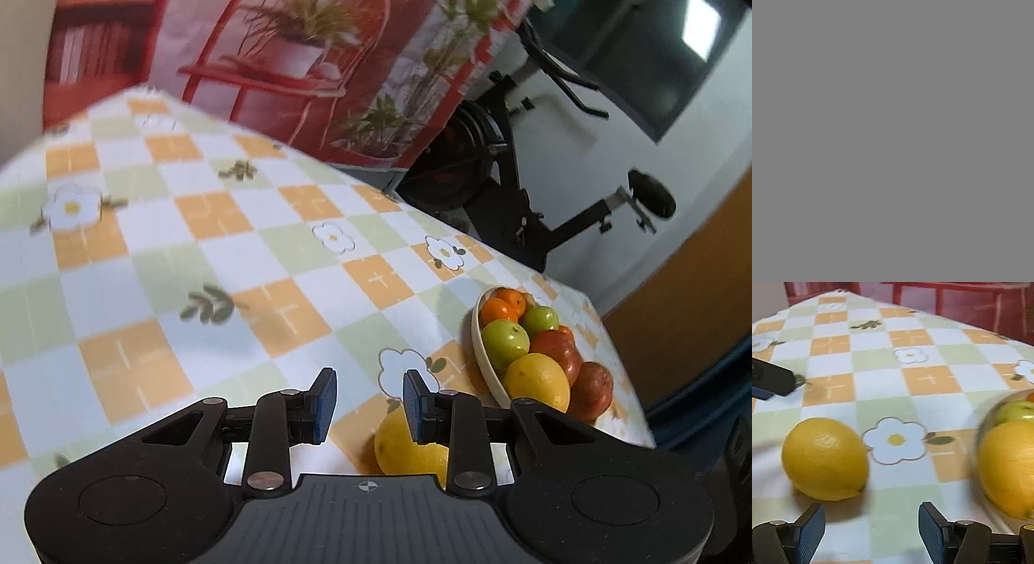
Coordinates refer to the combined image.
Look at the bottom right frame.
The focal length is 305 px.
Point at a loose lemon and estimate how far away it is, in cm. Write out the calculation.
Pixel: (825, 459)
Opposite edges: (781, 459), (868, 459)
Size in pixels = 868 - 781 = 87 px
Real size ~ 5.7 cm
Depth = focal length * real size / size in pixels = 305 * 5.7 / 87 = 20.0 cm
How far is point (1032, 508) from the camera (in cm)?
14.4
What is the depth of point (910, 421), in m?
0.27
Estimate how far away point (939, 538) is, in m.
0.10
